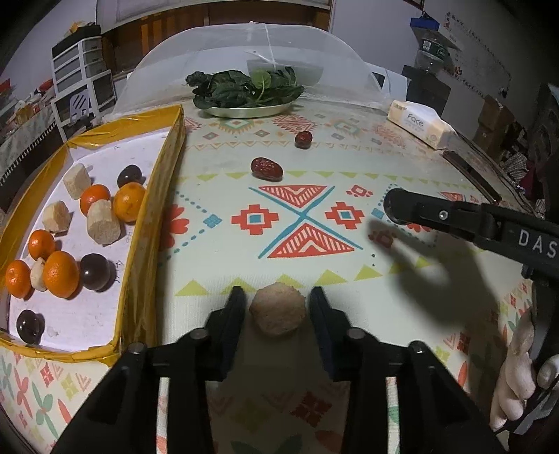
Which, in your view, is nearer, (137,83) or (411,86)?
(137,83)

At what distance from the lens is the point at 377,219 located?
7.25 inches

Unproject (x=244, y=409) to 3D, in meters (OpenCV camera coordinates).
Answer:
(-0.018, 0.094, 0.087)

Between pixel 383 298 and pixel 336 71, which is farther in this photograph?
pixel 336 71

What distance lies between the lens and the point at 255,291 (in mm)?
134

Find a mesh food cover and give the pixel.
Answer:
(314, 49)

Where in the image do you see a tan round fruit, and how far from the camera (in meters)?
[278, 310], 0.105 meters

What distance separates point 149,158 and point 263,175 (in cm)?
15.3

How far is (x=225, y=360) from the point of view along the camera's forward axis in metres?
0.07

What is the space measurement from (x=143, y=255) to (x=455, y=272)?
0.836ft

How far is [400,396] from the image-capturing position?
0.163 ft

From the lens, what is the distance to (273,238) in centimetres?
16.2

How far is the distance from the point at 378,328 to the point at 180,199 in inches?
7.56

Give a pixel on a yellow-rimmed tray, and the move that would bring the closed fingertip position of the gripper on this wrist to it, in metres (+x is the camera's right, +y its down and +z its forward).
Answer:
[164,182], offset (-0.096, -0.081, 0.031)

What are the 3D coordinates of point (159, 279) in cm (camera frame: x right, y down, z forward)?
(-8.2, 3.0, 13.1)

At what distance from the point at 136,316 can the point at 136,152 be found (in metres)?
0.24

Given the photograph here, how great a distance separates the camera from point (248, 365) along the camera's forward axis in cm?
10.4

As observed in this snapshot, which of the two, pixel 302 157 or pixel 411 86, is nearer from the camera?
pixel 302 157

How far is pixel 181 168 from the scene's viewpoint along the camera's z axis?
213 millimetres

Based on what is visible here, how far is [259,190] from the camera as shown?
0.20 meters
